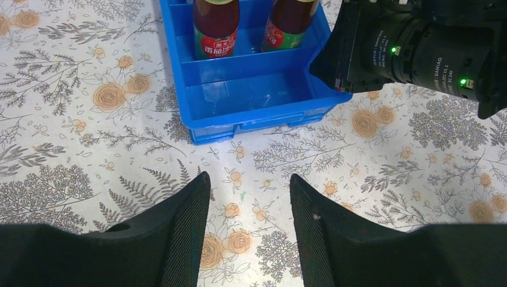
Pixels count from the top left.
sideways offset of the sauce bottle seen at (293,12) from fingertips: 4 cm right
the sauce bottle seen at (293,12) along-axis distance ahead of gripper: 21 cm
